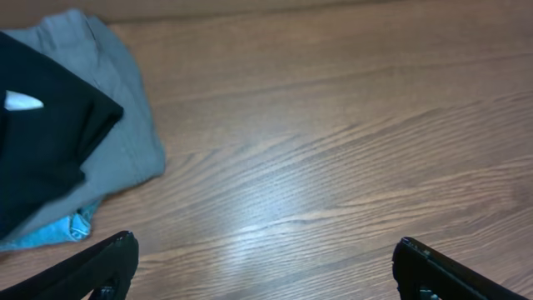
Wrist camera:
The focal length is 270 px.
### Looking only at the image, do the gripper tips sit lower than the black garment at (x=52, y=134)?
yes

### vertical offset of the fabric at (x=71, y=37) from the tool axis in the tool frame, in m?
0.051 metres up

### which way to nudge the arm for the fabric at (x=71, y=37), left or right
left

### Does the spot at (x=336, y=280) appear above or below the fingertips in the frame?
below

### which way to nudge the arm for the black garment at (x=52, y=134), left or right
left

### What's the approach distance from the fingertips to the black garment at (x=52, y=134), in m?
around 0.187 metres

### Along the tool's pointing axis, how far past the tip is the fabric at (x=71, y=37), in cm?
around 29.6 centimetres

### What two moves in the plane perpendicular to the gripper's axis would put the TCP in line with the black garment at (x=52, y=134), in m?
0.224 metres to the left / 0.036 metres down

